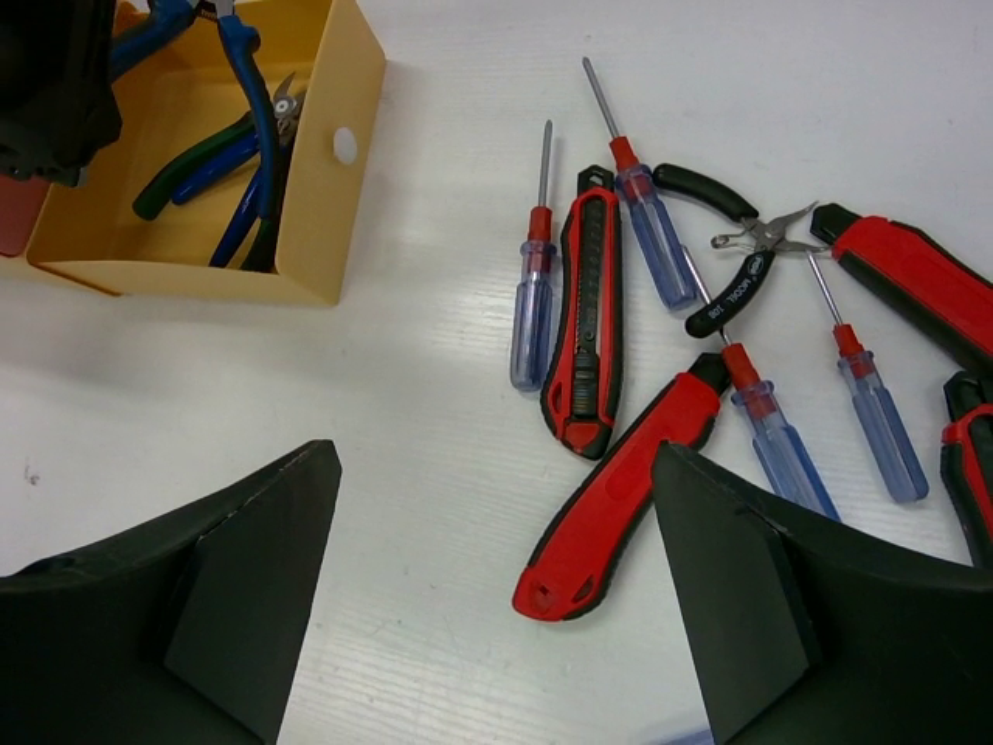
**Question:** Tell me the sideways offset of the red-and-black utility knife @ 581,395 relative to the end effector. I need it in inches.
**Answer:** right by 1.7 inches

